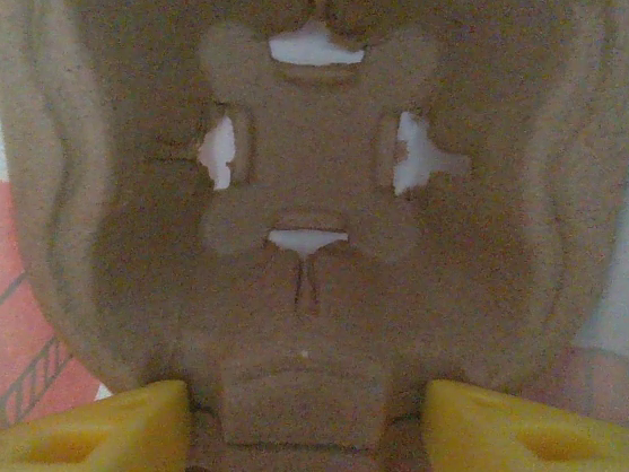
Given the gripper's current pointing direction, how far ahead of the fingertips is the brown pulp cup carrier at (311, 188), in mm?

38mm or so.

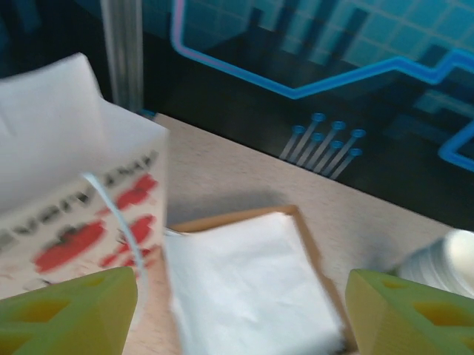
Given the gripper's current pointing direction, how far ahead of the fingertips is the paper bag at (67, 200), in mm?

82mm or so.

